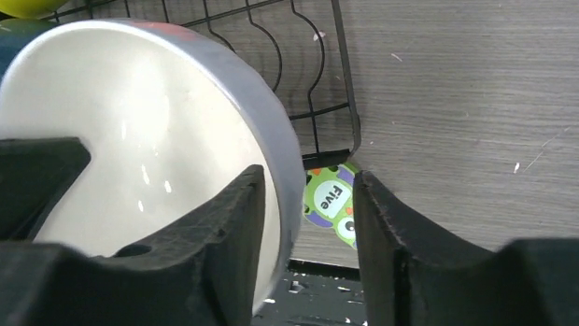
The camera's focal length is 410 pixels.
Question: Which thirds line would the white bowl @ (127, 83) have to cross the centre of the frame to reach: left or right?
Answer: right

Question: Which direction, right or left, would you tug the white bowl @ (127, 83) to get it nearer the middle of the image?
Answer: right

